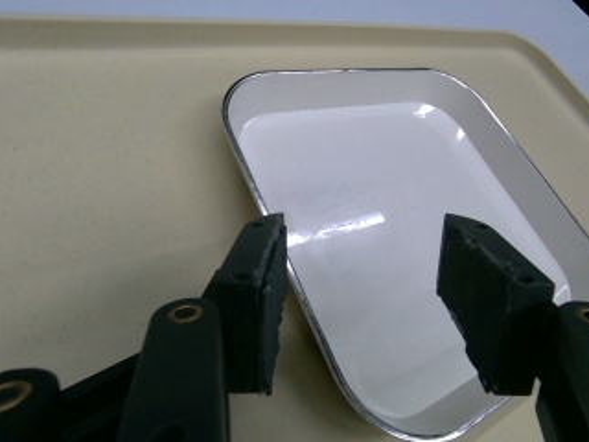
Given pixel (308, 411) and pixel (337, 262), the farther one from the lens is pixel (337, 262).
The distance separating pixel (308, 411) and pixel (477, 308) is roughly 75 millimetres.
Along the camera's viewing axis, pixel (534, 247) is 198 millimetres out.
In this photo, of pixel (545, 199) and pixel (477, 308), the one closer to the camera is pixel (477, 308).
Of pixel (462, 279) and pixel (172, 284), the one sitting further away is pixel (172, 284).
